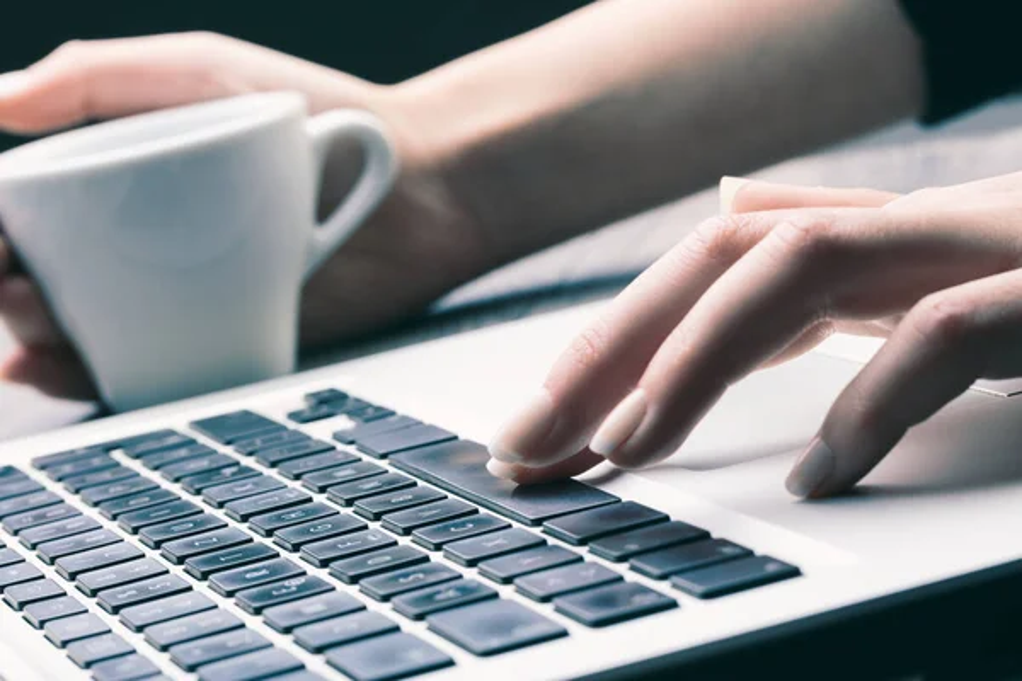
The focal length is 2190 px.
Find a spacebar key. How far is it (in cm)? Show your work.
Location: (494, 491)
Opposite edges: (394, 455), (619, 499)
Span in pixels = √((619 − 394)² + (499 − 455)²) = 229 px
Physical span ≈ 6.3 cm
Depth = focal length × physical span / span in pixels = 2190 × 6.3 / 229 = 60.2 cm
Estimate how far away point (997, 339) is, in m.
0.577
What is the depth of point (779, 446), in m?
0.623
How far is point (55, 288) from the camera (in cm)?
81.5
